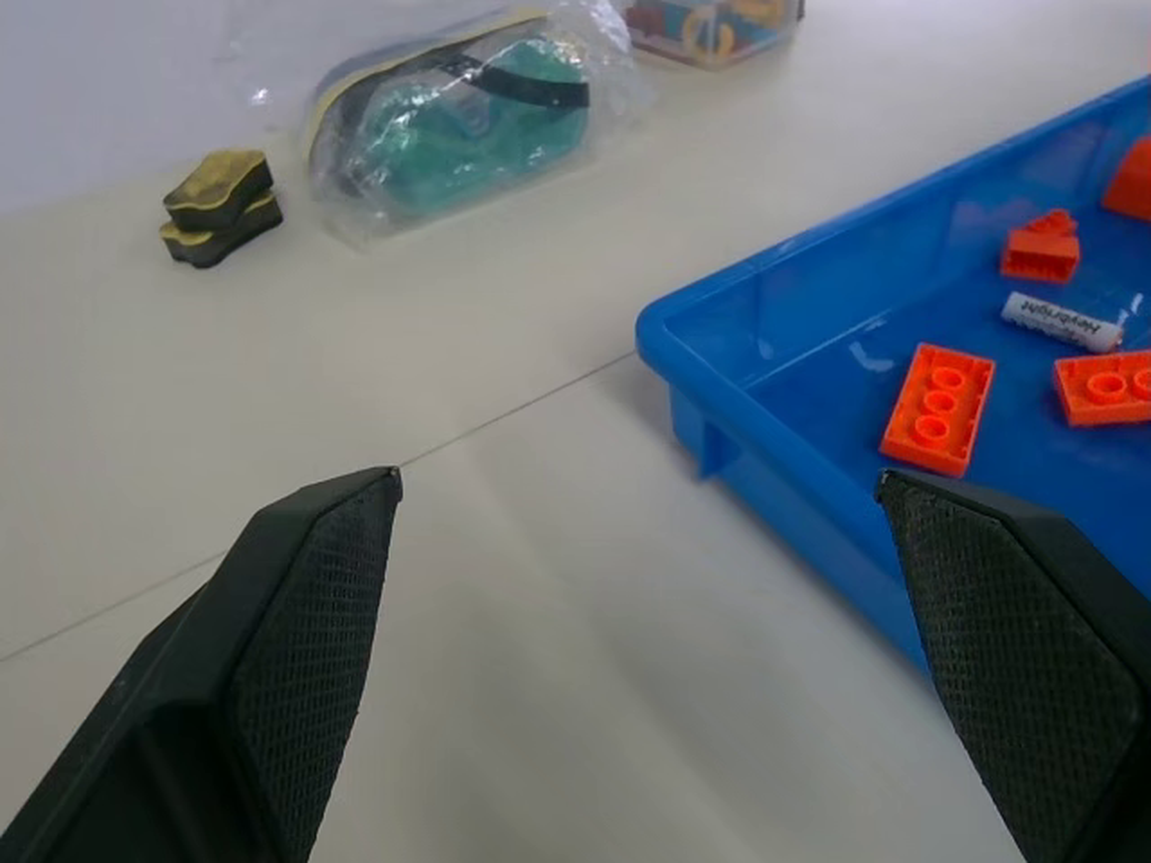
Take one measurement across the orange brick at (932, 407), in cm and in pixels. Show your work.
Real size ≈ 2.9 cm
Opposite edges: (900, 398), (979, 421)
Apparent size = √((979 − 900)² + (421 − 398)²) = 82 px
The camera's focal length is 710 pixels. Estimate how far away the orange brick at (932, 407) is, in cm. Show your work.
Depth = focal length × real size ÷ apparent size = 710 × 2.9 ÷ 82 = 25.1 cm
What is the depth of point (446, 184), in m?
0.43
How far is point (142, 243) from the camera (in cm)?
44.2
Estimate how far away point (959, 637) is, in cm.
8.1
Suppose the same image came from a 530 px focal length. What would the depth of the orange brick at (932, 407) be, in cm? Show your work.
Depth = focal length × real size ÷ apparent size = 530 × 2.9 ÷ 82 = 18.7 cm
